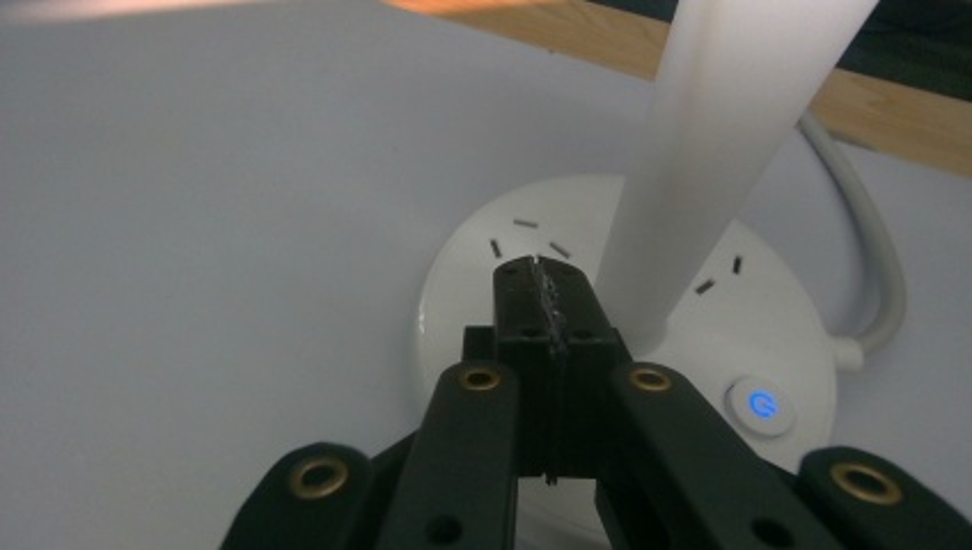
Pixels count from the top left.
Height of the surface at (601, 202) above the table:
30 millimetres
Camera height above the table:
151 millimetres
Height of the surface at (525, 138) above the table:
0 millimetres
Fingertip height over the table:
53 millimetres
